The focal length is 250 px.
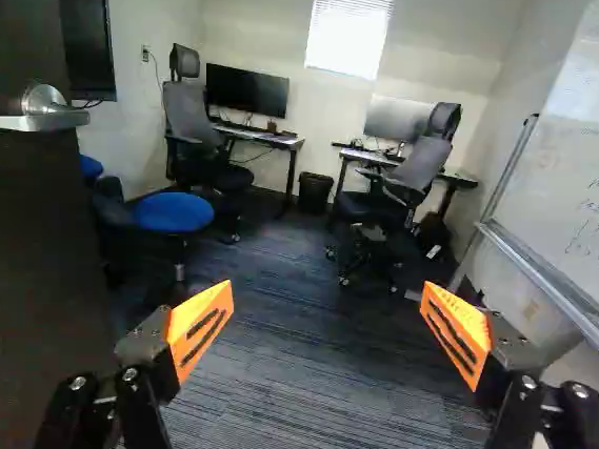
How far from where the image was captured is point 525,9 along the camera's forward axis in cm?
188.4

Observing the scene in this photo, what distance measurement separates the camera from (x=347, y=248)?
2202mm

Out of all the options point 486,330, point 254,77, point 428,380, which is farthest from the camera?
point 254,77

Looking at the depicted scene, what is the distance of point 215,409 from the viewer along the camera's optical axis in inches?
38.01

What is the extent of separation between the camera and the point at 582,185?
30.10 inches

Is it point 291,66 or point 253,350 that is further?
point 291,66

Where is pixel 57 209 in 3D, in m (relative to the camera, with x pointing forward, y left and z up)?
(0.557, 0.502, 0.030)

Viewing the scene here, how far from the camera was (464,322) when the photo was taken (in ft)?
0.407

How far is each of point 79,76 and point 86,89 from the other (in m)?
0.065

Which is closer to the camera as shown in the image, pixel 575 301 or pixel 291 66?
pixel 575 301

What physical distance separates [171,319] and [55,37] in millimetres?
666

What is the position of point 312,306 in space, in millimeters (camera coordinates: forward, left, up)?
(1515, -79, -501)

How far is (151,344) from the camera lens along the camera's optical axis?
120mm

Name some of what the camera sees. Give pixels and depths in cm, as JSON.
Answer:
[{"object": "bin", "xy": [314, 191], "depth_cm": 271.1}, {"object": "blue stool", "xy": [173, 211], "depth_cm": 114.5}]

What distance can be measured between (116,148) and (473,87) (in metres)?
3.117

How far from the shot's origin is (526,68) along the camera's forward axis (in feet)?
5.671

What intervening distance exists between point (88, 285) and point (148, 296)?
2.546ft

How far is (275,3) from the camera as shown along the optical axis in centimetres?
238.2
